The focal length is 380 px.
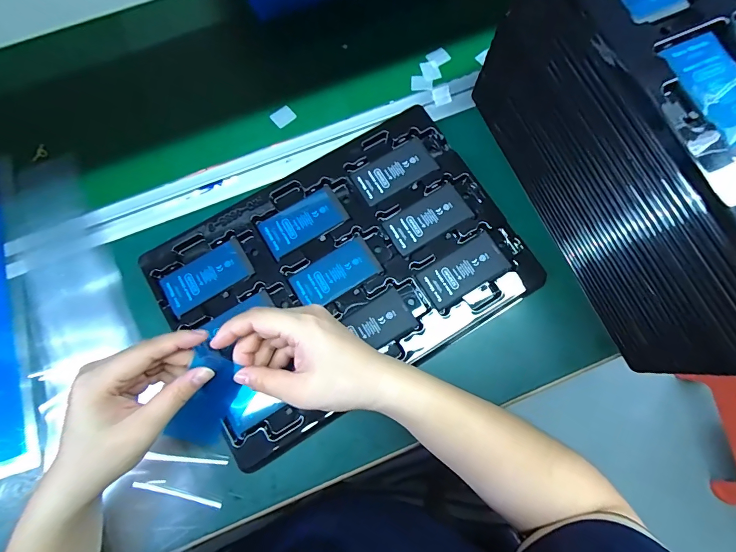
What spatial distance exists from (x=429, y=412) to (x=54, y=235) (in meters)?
0.416

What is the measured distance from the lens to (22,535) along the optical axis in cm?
25.5

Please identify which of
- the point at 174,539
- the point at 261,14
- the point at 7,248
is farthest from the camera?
the point at 261,14

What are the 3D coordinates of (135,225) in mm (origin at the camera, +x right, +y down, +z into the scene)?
(-246, -53, 394)

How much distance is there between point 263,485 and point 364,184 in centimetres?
29.9

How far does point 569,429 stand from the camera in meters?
1.024

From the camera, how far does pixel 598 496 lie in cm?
29.0

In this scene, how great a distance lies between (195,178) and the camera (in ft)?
1.316

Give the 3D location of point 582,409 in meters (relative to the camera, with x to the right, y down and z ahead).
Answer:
(0.581, 0.362, 1.024)

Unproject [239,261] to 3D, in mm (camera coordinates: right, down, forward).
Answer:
(-126, -14, 368)

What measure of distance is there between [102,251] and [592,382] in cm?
114.4

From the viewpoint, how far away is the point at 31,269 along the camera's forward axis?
15.06 inches

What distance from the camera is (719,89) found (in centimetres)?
24.7

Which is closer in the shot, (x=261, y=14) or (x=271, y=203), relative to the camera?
(x=271, y=203)

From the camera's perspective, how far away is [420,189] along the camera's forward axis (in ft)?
1.277

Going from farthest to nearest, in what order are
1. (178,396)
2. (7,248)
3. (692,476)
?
(692,476), (7,248), (178,396)

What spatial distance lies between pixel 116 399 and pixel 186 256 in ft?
0.513

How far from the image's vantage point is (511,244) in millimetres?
376

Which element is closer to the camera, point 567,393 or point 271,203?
point 271,203

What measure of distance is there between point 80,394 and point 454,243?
12.84 inches

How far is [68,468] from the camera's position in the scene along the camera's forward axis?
0.244 m

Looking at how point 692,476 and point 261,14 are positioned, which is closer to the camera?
point 261,14

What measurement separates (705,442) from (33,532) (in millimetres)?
1299
